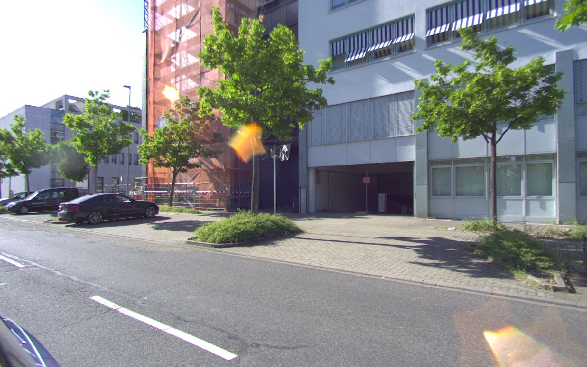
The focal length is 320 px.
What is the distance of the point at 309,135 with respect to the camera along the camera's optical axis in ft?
64.4

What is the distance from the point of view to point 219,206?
2204 centimetres

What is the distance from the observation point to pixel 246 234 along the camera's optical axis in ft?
30.3

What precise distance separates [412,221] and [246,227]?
8.71 meters

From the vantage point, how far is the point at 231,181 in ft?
74.0

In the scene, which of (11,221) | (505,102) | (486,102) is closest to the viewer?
(486,102)

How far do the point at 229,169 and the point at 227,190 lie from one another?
5.47ft

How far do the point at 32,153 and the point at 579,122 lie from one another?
1248 inches

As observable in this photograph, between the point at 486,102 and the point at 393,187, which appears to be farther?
the point at 393,187

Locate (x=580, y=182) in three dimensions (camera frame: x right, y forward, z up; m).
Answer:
(11.16, 12.74, 0.04)

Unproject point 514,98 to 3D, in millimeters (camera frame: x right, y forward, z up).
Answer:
(7392, 10954, 2750)

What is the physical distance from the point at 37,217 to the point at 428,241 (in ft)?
76.7

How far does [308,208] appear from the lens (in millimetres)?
19779

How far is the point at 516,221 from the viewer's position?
13942 millimetres

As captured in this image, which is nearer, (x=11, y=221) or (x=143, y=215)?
(x=143, y=215)

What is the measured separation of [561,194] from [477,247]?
304 inches

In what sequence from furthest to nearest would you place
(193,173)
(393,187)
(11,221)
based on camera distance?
1. (393,187)
2. (193,173)
3. (11,221)

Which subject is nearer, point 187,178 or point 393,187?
point 187,178

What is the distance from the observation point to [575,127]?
41.3ft

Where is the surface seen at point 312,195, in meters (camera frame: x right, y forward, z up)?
(1.16, 19.91, -0.75)

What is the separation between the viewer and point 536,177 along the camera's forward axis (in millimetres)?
13803

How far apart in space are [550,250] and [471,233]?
519 cm

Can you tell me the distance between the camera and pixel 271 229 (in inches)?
406
